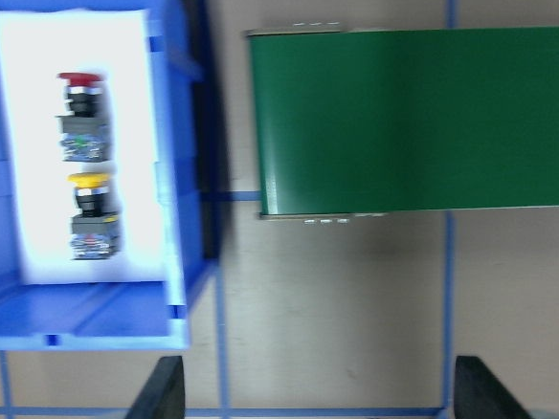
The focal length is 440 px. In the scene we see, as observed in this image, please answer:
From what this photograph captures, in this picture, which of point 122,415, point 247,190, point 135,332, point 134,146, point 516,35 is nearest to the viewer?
point 135,332

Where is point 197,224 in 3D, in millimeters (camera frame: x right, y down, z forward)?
(-81, 15, 439)

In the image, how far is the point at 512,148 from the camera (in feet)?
1.22

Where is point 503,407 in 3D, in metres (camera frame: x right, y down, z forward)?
(0.057, 0.051, 0.112)

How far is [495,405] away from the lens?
11.6 cm

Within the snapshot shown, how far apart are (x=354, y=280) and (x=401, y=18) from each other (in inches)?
10.39

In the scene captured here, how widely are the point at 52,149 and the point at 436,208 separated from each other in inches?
13.96

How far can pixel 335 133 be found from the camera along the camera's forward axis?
0.37 m

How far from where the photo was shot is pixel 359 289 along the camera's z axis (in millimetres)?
463

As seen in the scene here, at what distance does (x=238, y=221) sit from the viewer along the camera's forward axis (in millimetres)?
456

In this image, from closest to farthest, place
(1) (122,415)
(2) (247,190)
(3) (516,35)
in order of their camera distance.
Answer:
(3) (516,35) → (2) (247,190) → (1) (122,415)

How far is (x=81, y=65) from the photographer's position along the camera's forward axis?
1.338ft

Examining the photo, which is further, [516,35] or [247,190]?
[247,190]

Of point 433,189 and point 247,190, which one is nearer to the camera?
point 433,189

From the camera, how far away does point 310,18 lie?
0.42 m

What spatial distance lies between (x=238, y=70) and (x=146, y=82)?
0.09 m

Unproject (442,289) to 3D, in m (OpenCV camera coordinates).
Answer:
(0.170, 0.083, 0.461)

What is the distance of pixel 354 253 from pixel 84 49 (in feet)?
1.06

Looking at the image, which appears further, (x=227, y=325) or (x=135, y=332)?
(x=227, y=325)

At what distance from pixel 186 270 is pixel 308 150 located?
0.480 feet

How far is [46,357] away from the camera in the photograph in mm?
484

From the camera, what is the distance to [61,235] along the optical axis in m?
0.43

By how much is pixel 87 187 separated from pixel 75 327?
124 millimetres
